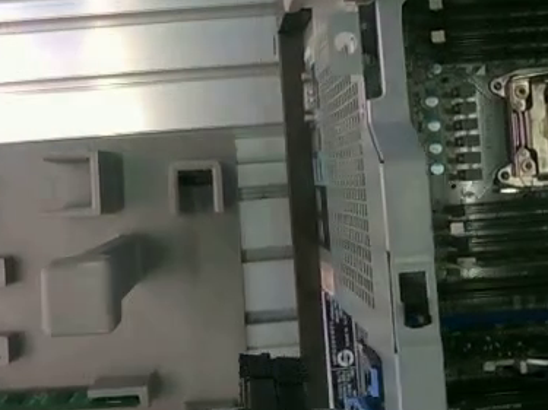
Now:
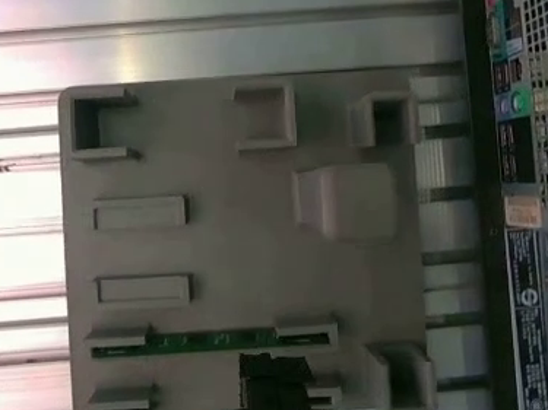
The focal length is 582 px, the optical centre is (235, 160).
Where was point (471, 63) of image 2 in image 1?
[289, 128]
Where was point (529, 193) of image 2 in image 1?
[328, 261]
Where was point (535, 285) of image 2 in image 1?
[352, 346]
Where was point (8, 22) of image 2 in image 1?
out of view
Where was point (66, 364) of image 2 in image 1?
out of view
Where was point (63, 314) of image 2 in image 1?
out of view
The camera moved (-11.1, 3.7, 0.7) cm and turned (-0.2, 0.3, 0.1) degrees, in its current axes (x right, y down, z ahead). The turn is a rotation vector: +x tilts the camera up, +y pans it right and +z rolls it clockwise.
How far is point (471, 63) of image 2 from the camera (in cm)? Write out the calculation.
Match in image 1: (289, 128)
Lens distortion: small
Corrected for the turn = (289, 128) rotated by (0.2, -0.3, -0.1) degrees = (286, 126)
Parallax in x = 286 − 471 = -185 px
Pixels from centre = 286 − 235 = 51 px
Depth = (focal length × move right − pixels from centre × move ahead) / parallax = (582 × (-11.1) − 51 × 0.7) / (-185) = (-6460.2 − 35.7) / (-185) = -6495.9 / (-185) = 35.1 cm
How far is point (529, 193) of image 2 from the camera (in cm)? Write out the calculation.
Match in image 1: (328, 261)
Lens distortion: small
Corrected for the turn = (328, 261) rotated by (0.2, -0.3, -0.1) degrees = (325, 259)
Parallax in x = 325 − 529 = -204 px
Pixels from centre = 325 − 235 = 90 px
Depth = (focal length × move right − pixels from centre × move ahead) / parallax = (582 × (-11.1) − 90 × 0.7) / (-204) = (-6460.2 − 63) / (-204) = -6523.2 / (-204) = 32.0 cm
